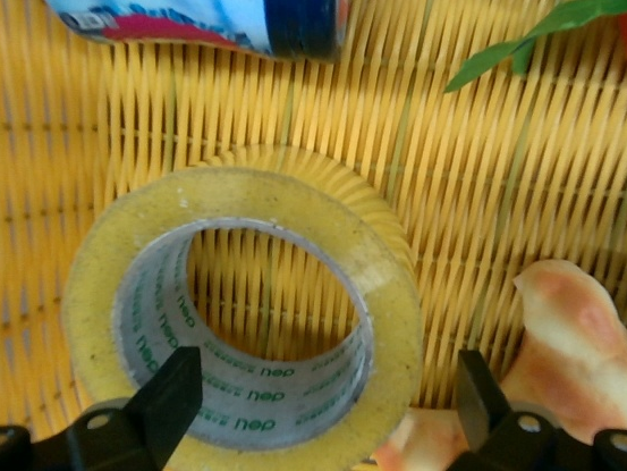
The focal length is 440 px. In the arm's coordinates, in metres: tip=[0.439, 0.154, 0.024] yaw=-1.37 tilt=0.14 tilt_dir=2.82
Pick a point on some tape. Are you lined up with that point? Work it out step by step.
Tape: pixel (318, 413)
Going straight down, the gripper lands at: (339, 328)
Offset right in the image ≈ -0.004 m
Offset up in the image ≈ -0.011 m
Image right, in the arm's axes = (cos(yaw), sin(yaw)) = (cos(-1.37), sin(-1.37)) = (0.199, -0.980)
Image up, in the arm's axes = (-sin(yaw), cos(yaw)) = (0.980, 0.199)
Move = offset right × image right + offset up × image up = -0.004 × (0.199, -0.980) + (-0.011) × (0.980, 0.199) = (-0.012, 0.002) m
New position = tip + move = (0.439, 0.154) + (-0.012, 0.002) = (0.427, 0.156) m
Distance to move = √((-0.012)² + 0.002²) = 0.012 m
Lined up (within 0.02 m)? 0.012 < 0.02, so yes
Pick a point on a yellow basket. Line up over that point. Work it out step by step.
Yellow basket: pixel (582, 161)
Going straight down, the gripper lands at: (339, 328)
Offset right in the image ≈ 0.092 m
Offset up in the image ≈ 0.071 m
Image right, in the arm's axes = (cos(yaw), sin(yaw)) = (cos(-1.37), sin(-1.37)) = (0.199, -0.980)
Image up, in the arm's axes = (-sin(yaw), cos(yaw)) = (0.980, 0.199)
Move = offset right × image right + offset up × image up = 0.092 × (0.199, -0.980) + 0.071 × (0.980, 0.199) = (0.088, -0.076) m
New position = tip + move = (0.439, 0.154) + (0.088, -0.076) = (0.527, 0.078) m
Distance to move = √(0.088² + (-0.076)²) = 0.116 m
Lined up already (within 0.02 m)? 0.116 ≥ 0.02, so no
